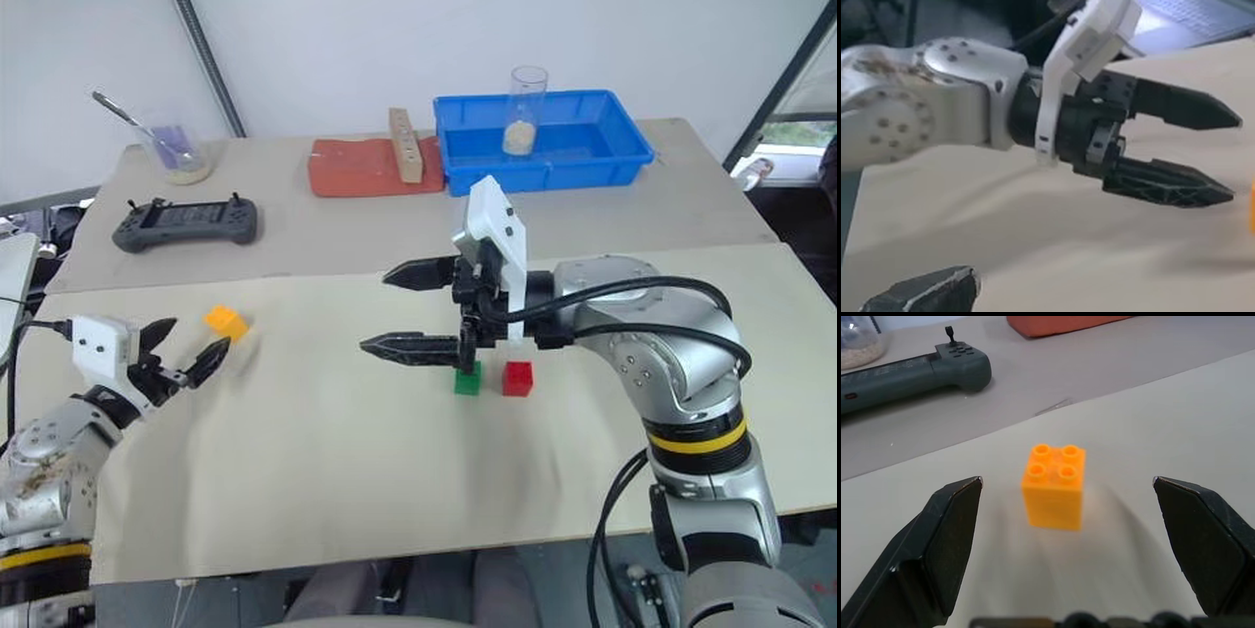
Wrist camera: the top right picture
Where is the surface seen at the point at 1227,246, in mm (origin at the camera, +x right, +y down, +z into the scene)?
(112, 55, 366)

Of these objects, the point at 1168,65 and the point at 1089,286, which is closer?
the point at 1089,286

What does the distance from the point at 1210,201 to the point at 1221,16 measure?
2.615ft

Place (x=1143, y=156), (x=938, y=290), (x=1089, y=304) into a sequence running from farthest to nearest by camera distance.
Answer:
(x=1143, y=156) > (x=1089, y=304) > (x=938, y=290)

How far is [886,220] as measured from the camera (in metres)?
0.45

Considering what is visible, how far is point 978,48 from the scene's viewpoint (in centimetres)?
39.2

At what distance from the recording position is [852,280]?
403mm

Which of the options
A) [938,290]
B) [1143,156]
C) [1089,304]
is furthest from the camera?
[1143,156]

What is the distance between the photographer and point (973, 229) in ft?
1.40

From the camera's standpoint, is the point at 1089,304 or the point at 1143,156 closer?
the point at 1089,304

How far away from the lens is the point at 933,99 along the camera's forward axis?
37.1 centimetres

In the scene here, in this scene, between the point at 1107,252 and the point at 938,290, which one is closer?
the point at 938,290

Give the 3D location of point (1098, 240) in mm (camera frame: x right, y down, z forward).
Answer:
(34, 55, 394)

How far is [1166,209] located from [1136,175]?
7.3 centimetres

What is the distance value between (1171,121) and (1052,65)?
94mm

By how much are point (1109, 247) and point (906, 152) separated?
137mm

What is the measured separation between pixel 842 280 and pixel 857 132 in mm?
101

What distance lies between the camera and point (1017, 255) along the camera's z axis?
1.303 ft

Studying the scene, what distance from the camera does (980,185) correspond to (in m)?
0.47

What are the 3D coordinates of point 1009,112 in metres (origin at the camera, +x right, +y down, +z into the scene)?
(-0.022, -0.025, 0.377)

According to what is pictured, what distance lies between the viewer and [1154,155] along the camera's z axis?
463 millimetres

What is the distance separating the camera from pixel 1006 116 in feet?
1.24

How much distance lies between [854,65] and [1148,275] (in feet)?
0.69
